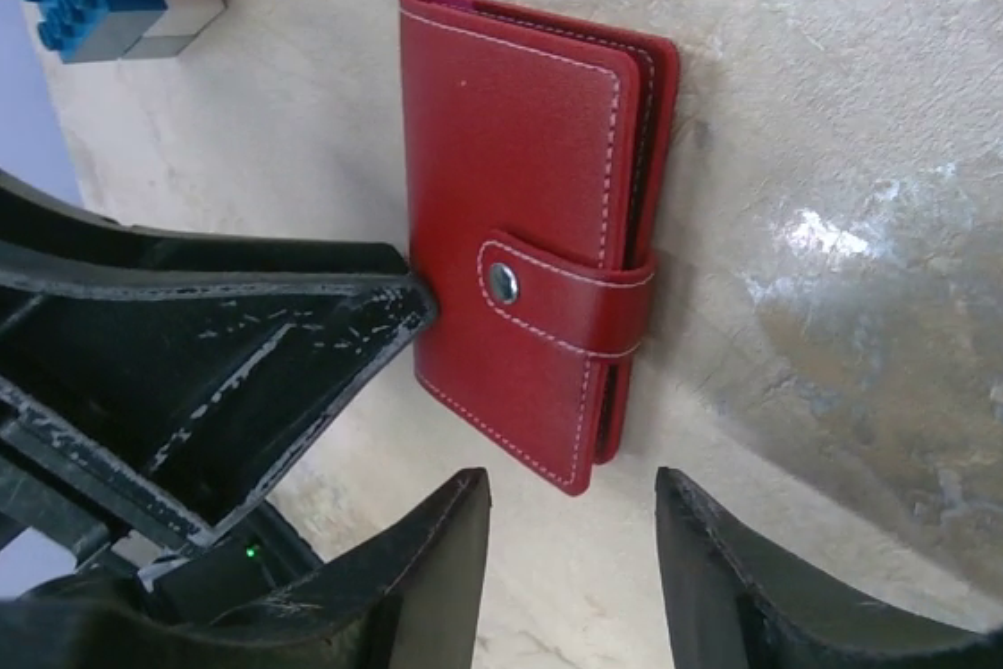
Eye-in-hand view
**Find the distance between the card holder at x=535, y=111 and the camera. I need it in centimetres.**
13.7 centimetres or so.

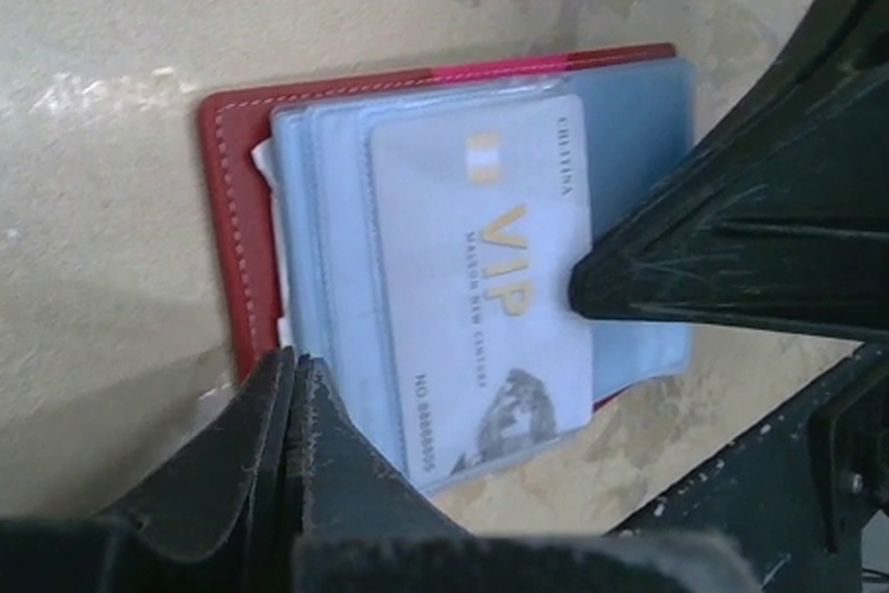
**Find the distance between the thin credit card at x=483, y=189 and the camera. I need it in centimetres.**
17.1 centimetres or so.

